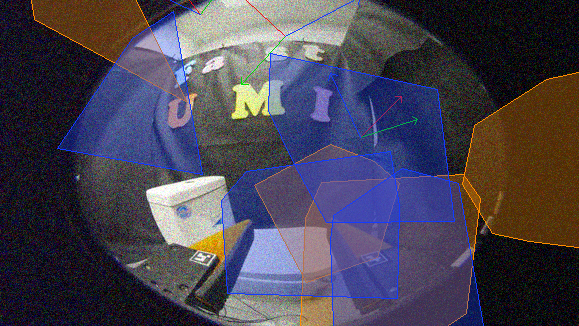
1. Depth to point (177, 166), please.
33.9 inches
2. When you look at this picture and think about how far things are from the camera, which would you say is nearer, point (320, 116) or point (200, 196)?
point (200, 196)
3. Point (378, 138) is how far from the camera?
37.6 inches
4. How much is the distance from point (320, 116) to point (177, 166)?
46.3 inches
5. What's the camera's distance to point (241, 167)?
40.1 inches
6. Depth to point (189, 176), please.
36.2 inches
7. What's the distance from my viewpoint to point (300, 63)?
34.9 inches
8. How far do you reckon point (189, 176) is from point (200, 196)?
28.0 inches
